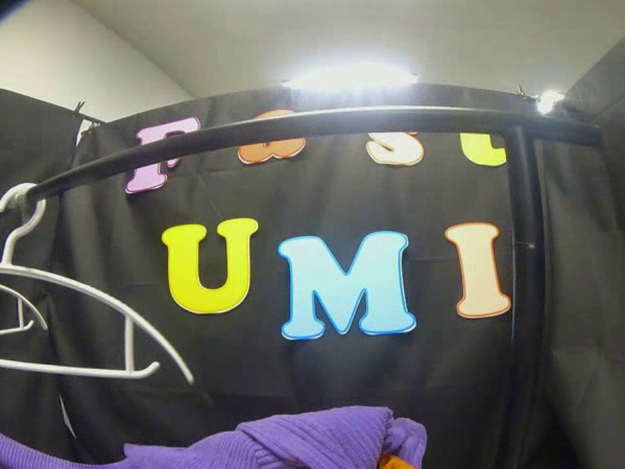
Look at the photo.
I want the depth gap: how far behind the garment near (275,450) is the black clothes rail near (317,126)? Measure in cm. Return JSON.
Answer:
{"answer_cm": 9.8}
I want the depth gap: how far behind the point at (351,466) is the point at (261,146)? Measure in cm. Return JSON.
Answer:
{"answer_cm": 100.4}
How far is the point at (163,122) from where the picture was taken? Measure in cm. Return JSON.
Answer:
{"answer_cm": 118.3}
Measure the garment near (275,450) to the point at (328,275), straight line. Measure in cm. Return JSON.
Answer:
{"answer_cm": 85.4}
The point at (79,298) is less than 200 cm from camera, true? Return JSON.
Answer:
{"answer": true}
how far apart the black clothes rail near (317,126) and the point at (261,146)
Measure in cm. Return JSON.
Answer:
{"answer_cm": 95.2}
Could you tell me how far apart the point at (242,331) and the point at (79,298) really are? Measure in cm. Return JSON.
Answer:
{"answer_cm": 66.9}
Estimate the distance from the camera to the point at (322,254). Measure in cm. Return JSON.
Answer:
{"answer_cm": 97.2}
